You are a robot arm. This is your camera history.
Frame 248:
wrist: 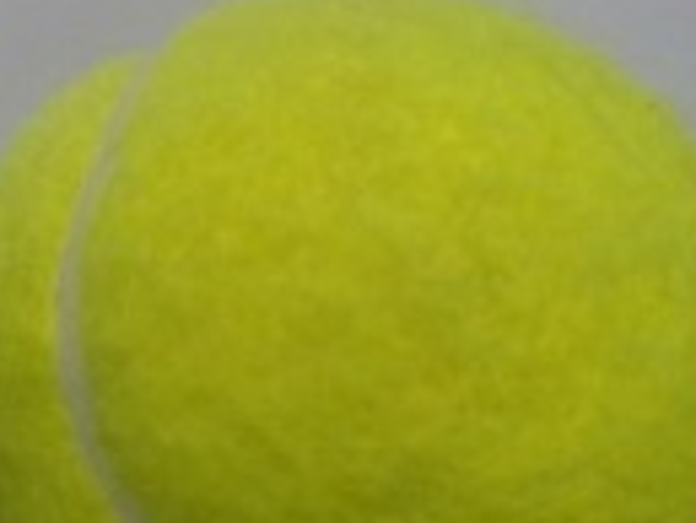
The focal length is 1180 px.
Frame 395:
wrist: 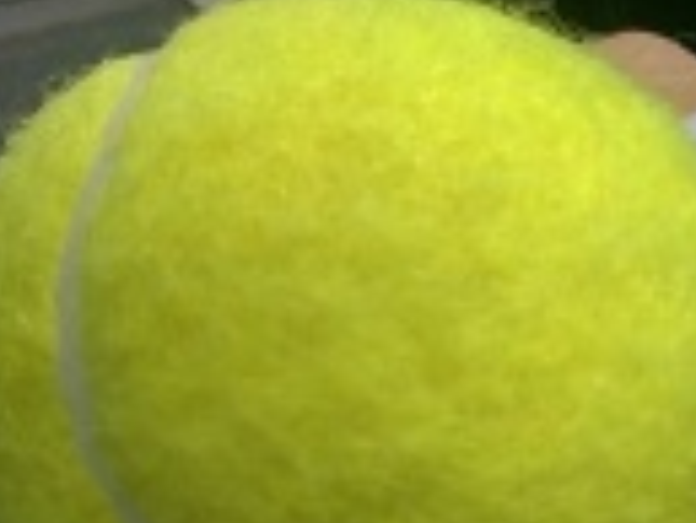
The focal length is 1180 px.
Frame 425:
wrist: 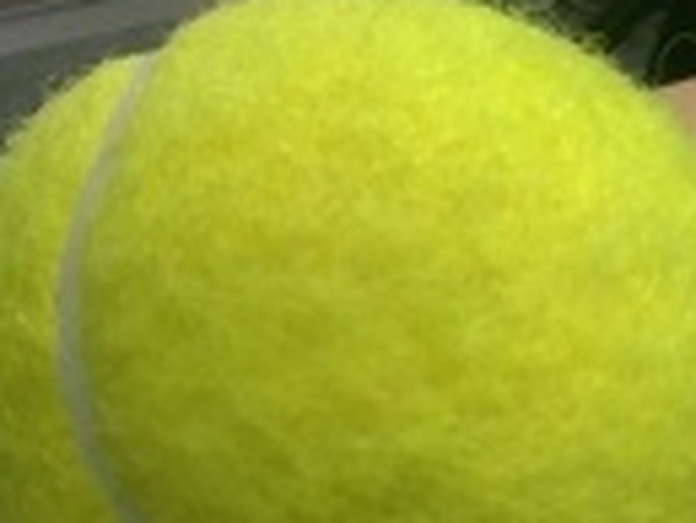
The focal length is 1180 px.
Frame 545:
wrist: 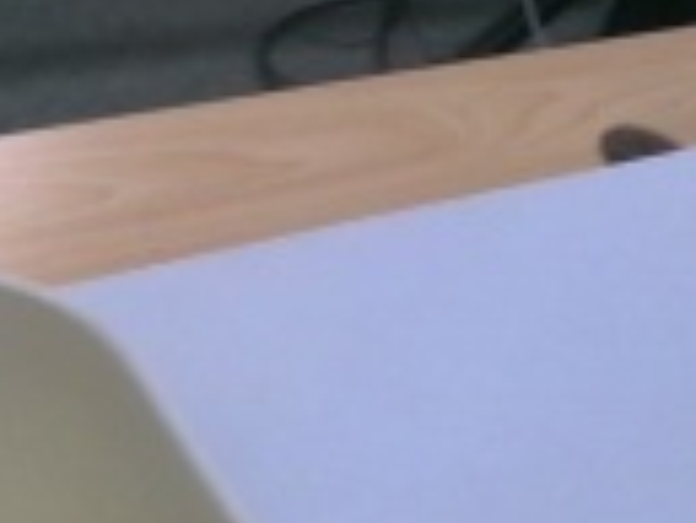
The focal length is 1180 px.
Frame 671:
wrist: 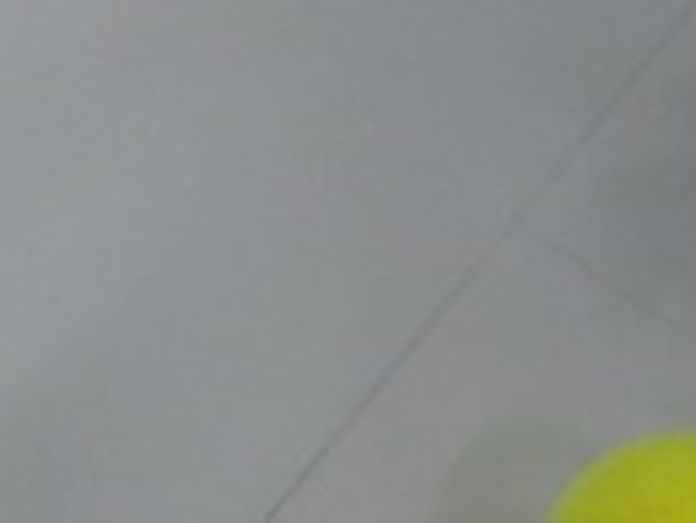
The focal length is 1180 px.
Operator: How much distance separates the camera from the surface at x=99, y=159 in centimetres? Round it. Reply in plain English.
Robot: Approximately 34 centimeters.
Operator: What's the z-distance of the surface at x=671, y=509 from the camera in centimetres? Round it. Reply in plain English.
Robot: Approximately 23 centimeters.
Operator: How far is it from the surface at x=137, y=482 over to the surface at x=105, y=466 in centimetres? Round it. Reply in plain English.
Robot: Roughly 1 centimeter in a straight line.
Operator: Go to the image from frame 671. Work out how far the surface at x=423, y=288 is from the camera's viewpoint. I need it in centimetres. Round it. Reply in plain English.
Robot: Roughly 34 centimeters.
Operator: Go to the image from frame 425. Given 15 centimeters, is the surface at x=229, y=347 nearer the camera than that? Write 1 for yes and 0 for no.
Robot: 1
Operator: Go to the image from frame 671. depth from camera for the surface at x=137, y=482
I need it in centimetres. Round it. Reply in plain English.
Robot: Close to 27 centimeters.
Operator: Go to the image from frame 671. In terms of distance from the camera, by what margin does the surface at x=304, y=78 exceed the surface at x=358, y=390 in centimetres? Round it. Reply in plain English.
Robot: My estimate is 7 centimeters.
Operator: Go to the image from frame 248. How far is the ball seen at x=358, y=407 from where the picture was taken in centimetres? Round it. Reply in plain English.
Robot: It's roughly 7 centimeters from the lens.
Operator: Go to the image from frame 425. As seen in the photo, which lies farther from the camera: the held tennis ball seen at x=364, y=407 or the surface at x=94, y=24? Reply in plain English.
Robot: The more distant is the surface at x=94, y=24.
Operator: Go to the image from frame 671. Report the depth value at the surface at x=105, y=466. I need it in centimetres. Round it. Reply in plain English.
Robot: 28 centimeters or so.
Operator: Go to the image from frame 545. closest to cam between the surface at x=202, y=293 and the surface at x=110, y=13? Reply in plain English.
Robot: The nearer one is the surface at x=202, y=293.
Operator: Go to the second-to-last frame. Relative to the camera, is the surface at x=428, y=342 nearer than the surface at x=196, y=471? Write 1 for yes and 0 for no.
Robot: 0
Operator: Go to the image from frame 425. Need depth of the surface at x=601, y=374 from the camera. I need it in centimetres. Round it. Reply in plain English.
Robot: 8 centimeters or so.
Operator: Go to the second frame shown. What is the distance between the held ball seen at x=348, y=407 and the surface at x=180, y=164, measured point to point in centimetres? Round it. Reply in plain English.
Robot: It comes to 2 centimeters.
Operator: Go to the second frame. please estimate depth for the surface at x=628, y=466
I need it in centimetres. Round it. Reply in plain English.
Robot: The camera is 8 centimeters from the surface at x=628, y=466.
